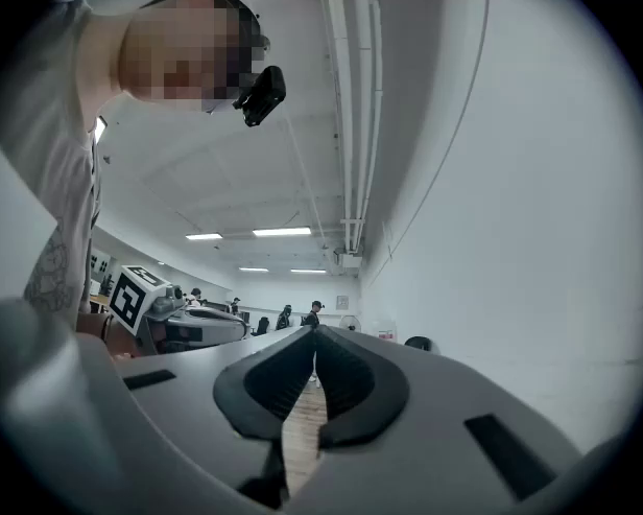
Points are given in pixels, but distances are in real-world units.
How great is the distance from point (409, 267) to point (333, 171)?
194.6cm

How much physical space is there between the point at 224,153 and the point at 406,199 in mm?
2644

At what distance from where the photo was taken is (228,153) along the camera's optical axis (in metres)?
1.97

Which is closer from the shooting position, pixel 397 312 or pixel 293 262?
pixel 397 312

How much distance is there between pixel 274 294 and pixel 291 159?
475.3cm

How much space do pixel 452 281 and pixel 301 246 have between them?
4.03 m

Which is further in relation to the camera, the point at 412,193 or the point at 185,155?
the point at 185,155

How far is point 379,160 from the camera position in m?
2.05

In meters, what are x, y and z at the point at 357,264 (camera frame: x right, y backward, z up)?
(0.959, -4.160, -0.197)

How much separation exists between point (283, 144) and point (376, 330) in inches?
109.16

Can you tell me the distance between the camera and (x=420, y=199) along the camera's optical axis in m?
1.10

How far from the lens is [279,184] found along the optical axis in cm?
259.5

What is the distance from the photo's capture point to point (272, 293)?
5.71m

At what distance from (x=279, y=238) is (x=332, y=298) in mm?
2780

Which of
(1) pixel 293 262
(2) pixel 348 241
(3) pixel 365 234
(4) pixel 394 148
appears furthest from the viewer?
(1) pixel 293 262

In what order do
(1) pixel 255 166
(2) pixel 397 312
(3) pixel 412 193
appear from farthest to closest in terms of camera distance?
(1) pixel 255 166 → (2) pixel 397 312 → (3) pixel 412 193

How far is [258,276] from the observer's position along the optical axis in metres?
5.98

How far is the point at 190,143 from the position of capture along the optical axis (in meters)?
1.69

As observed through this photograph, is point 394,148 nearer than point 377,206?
Yes

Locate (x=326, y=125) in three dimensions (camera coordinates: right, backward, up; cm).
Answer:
(7.5, -174.9, 177.3)

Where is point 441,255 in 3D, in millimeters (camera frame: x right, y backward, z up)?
(768, -883, 7)

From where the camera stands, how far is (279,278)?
19.199 feet

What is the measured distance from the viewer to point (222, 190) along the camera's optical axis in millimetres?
2690
